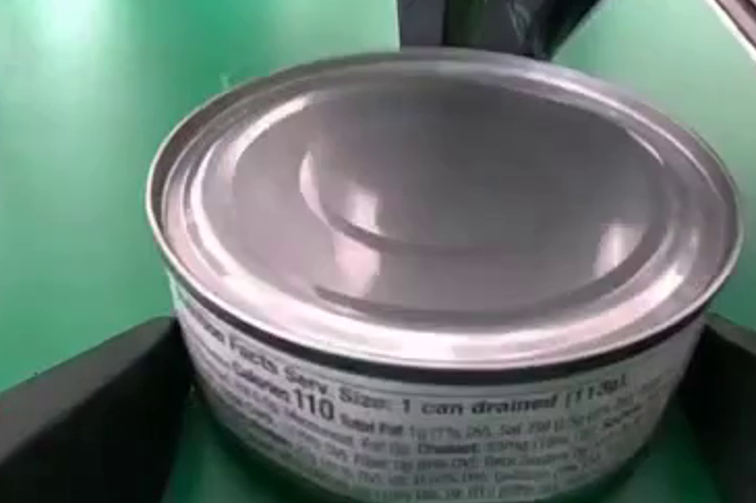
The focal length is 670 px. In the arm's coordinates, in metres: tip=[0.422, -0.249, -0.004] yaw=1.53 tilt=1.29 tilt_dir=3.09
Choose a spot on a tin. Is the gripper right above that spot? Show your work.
Tin: pixel (446, 268)
Spot straight below the gripper: (436, 341)
Offset right in the picture ~ -0.003 m
Offset up in the picture ~ -0.017 m, ignoring height (the point only appears above the landing spot because of the viewpoint)
Picture right, in the arm's axes = (cos(yaw), sin(yaw)) = (cos(1.53), sin(1.53)) = (0.041, 0.999)
Picture up, in the arm's axes = (-sin(yaw), cos(yaw)) = (-0.999, 0.041)
Move = offset right * picture right + offset up * picture up = -0.003 * (0.041, 0.999) + (-0.017) * (-0.999, 0.041) = (0.017, -0.004) m
Target = tip + move = (0.422, -0.249) + (0.017, -0.004) = (0.439, -0.253) m
Distance to move = sqrt(0.017**2 + (-0.004)**2) = 0.017 m
Lined up (within 0.02 m)? 0.017 < 0.02, so yes
